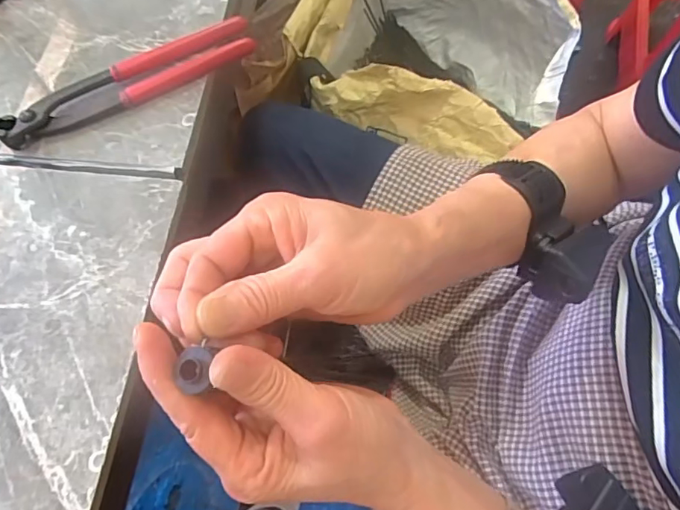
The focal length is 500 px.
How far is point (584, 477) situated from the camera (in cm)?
26.7

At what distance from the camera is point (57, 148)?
37.7 centimetres

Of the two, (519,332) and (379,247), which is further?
(519,332)

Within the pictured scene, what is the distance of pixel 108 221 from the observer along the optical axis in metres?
0.351

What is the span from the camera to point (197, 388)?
19.9 centimetres

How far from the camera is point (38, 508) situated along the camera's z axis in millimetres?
278

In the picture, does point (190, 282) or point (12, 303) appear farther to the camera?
point (12, 303)

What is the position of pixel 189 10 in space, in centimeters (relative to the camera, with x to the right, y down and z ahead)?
(-12.8, -20.8, 42.9)

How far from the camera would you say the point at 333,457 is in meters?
0.213

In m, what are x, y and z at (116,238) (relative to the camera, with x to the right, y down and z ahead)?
(-0.154, -0.011, 0.346)

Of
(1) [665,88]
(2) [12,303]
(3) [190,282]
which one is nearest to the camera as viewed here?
(3) [190,282]

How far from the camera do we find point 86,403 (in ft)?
0.985

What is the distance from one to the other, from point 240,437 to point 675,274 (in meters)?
0.246

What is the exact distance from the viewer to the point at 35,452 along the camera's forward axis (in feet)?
0.951

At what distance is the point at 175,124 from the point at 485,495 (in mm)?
327

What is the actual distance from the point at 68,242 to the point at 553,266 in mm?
316

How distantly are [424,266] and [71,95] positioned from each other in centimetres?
31.0

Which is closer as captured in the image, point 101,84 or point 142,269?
point 142,269

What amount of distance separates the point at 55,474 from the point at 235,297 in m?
0.173

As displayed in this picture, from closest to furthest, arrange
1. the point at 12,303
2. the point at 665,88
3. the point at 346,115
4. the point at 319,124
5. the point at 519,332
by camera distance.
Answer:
the point at 665,88 → the point at 12,303 → the point at 519,332 → the point at 319,124 → the point at 346,115

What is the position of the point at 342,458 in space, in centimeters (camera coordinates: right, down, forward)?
(0.1, 8.8, 21.4)

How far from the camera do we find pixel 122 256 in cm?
34.0

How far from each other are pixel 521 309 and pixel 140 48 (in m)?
0.387
